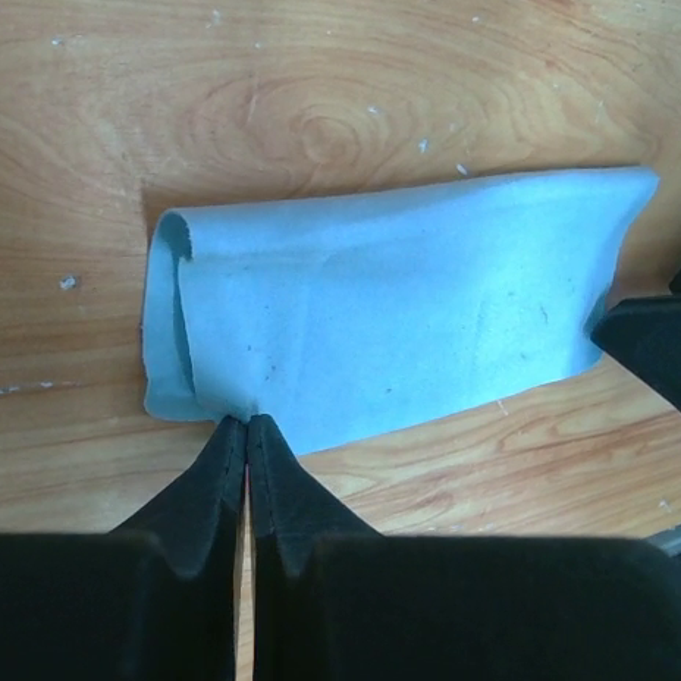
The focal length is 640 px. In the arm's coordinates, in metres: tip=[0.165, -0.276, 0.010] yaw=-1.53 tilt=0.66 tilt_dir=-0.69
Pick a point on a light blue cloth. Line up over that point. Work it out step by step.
Light blue cloth: at (355, 314)
Going straight down, the gripper lands at: (242, 418)
Gap right in the picture ~ 0.027 m
Gap up in the picture ~ 0.024 m
Picture right, in the arm's axes = (cos(yaw), sin(yaw)) = (cos(-1.53), sin(-1.53)) = (0.041, -0.999)
Picture up, in the arm's axes = (-sin(yaw), cos(yaw)) = (0.999, 0.041)
Move = gap right * picture right + gap up * picture up = 0.027 * (0.041, -0.999) + 0.024 * (0.999, 0.041) = (0.025, -0.026) m
Target = tip + move = (0.165, -0.276) + (0.025, -0.026) = (0.190, -0.302) m
Length of the move = sqrt(0.025**2 + (-0.026)**2) = 0.036 m
Lined up before moving (within 0.02 m)? 0.036 >= 0.02, so no
